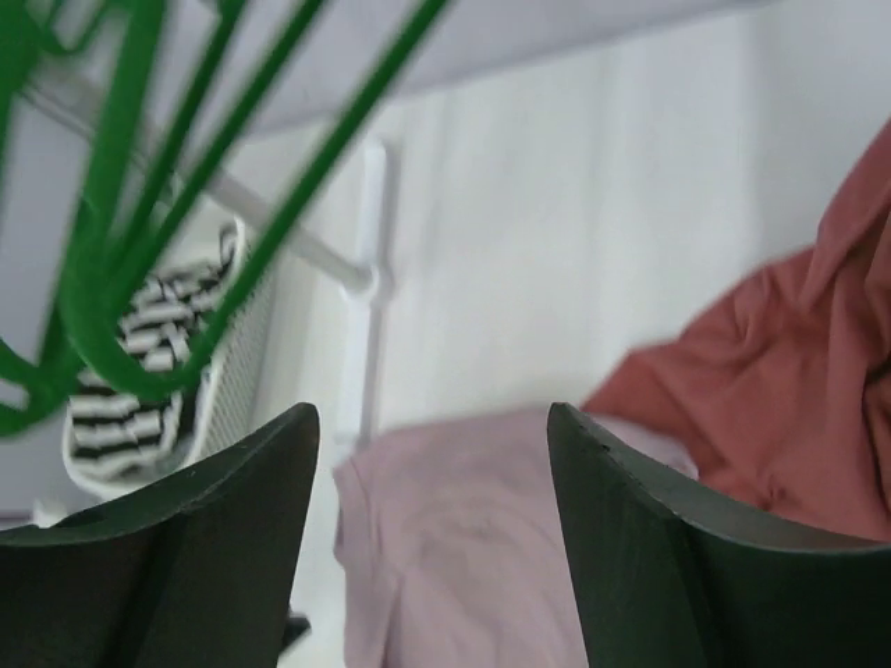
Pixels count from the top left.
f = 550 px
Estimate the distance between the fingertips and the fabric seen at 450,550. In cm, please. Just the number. 37.6
